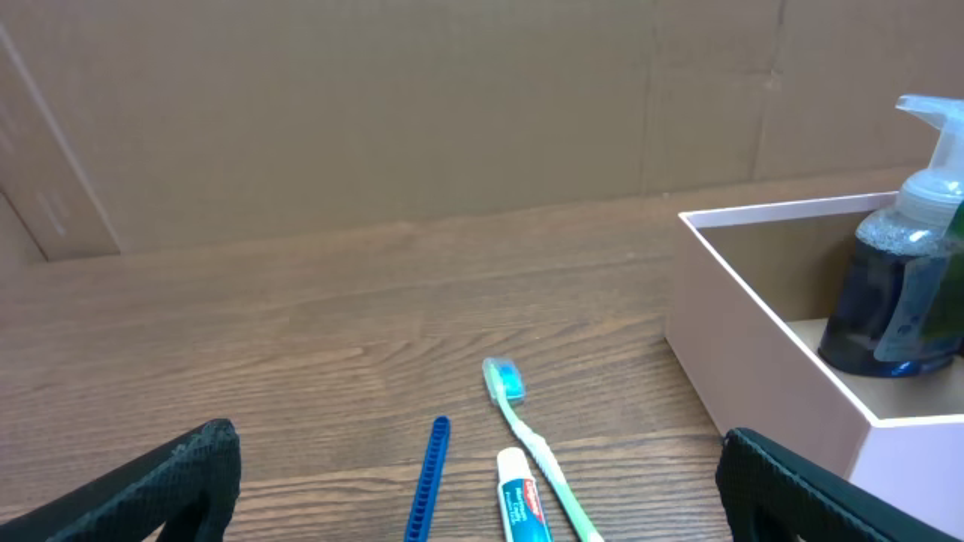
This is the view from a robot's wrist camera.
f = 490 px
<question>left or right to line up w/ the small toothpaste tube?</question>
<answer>Going by the photo, right.</answer>
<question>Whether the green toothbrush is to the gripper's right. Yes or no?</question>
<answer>yes</answer>
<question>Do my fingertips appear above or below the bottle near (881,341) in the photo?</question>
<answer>In the photo, the fingertips are below the bottle near (881,341).</answer>
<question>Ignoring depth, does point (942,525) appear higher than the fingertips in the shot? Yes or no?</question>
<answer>No.</answer>
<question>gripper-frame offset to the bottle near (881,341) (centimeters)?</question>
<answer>The gripper should go 25.0 cm right, 10.0 cm down and 18.4 cm forward.</answer>
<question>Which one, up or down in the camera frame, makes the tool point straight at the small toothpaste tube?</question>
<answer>Down in the wrist-cam view.</answer>
